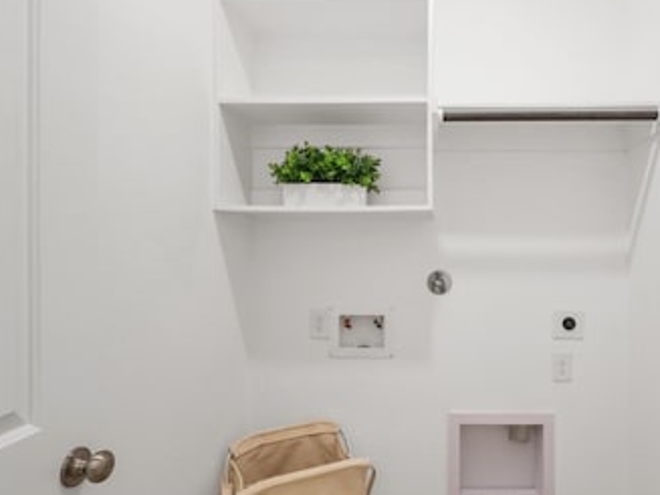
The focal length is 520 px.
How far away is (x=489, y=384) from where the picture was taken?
1.92 m

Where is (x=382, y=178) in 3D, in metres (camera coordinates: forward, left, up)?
(1.97, -0.22, 0.26)

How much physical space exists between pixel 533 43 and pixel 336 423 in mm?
1641

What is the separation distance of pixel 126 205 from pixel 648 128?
158 centimetres

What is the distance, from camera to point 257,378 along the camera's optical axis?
209 centimetres

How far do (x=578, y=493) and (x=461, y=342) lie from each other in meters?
0.74

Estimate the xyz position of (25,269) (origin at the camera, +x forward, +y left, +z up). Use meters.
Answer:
(0.94, 0.46, -0.03)

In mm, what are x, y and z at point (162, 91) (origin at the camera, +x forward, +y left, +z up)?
(1485, 415, 410)

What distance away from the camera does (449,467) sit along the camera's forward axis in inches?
76.8

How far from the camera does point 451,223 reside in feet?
6.35

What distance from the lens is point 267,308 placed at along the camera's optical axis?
2.10 metres

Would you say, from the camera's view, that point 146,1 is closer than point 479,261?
Yes

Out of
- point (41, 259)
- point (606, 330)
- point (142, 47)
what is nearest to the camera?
point (41, 259)

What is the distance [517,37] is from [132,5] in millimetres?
1303

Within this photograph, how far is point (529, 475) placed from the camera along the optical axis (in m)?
1.98

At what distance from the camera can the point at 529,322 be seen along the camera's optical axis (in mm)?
1878

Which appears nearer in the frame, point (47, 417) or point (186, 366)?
point (47, 417)

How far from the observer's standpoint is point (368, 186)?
5.81 ft

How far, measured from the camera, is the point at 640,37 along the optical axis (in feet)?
5.40

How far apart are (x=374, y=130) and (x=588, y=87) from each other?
0.84 m

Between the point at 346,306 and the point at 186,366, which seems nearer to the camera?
the point at 186,366

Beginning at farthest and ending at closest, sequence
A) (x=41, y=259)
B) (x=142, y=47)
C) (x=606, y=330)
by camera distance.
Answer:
(x=606, y=330) → (x=142, y=47) → (x=41, y=259)

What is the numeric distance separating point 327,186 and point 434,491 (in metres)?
1.23
